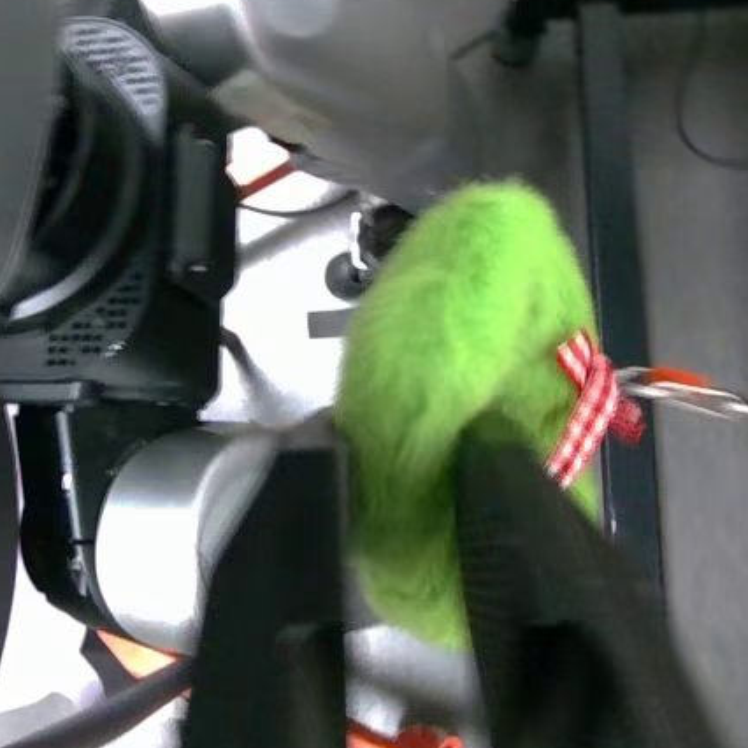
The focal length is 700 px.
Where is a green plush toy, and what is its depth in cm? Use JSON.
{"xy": [469, 309], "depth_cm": 9.2}
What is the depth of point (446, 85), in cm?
38.7
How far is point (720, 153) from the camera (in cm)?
76.8
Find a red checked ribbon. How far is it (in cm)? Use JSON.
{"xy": [603, 411], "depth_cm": 10.8}
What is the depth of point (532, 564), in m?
0.07
